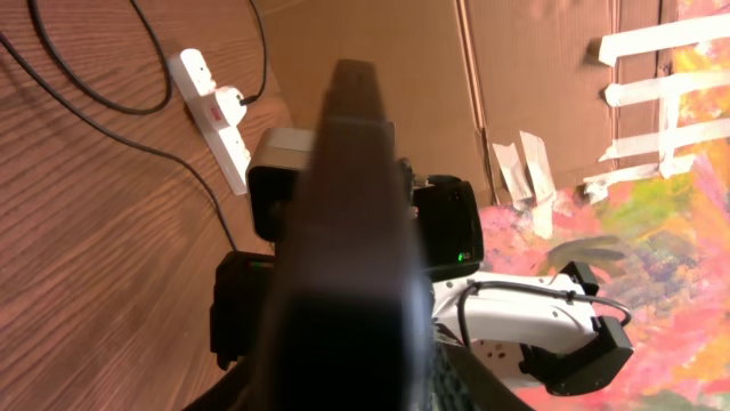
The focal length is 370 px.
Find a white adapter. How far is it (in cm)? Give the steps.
Position in the image: (213, 103)
Edge pixels: (199, 129), (244, 106)
Size in pixels = sqrt((244 - 199)^2 + (129 - 106)^2) = 51 px
Real size: about 6.7 cm
Depth = focal length * real size / size in pixels = 370 * 6.7 / 51 = 48.6 cm
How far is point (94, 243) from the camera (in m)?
0.308
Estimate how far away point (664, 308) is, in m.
1.188
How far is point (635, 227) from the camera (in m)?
1.047
